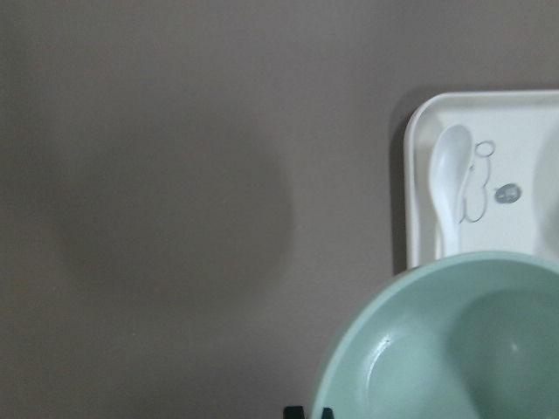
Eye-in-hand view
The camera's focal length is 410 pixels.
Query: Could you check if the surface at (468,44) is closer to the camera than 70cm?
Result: Yes.
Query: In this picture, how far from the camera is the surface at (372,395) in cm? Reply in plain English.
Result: Approximately 19.3cm.
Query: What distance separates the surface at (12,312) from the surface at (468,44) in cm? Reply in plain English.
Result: It's about 35.8cm.
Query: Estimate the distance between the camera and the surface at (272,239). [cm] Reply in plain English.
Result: Around 27.4cm.
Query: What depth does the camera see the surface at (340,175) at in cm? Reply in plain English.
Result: Close to 28.6cm.
